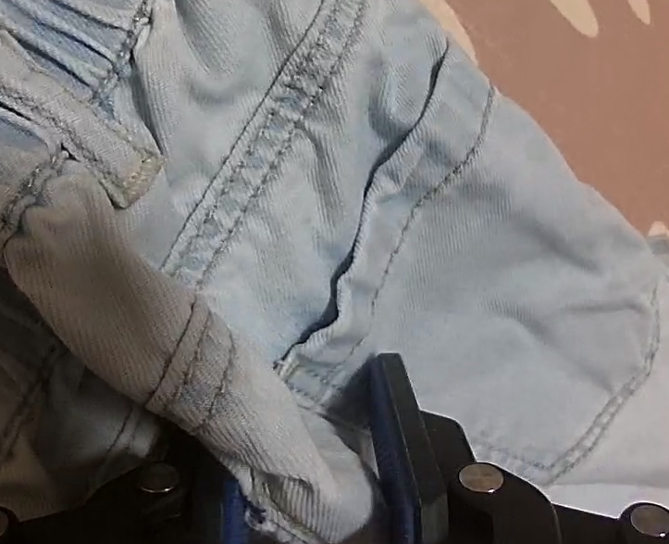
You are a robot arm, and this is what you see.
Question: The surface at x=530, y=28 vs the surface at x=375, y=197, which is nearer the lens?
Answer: surface at x=375, y=197

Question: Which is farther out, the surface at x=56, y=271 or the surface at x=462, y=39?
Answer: surface at x=462, y=39

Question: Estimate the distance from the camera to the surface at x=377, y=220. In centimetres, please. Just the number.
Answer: 12.9

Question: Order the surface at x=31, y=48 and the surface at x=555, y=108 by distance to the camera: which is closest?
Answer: surface at x=31, y=48

